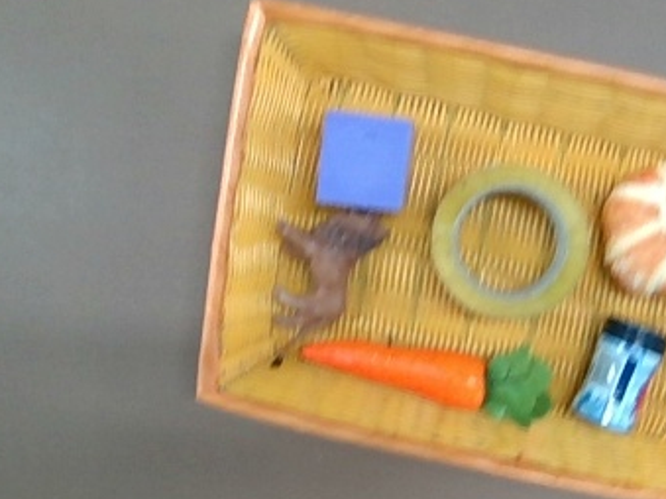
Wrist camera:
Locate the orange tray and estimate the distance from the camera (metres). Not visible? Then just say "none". (240, 219), 0.551 m
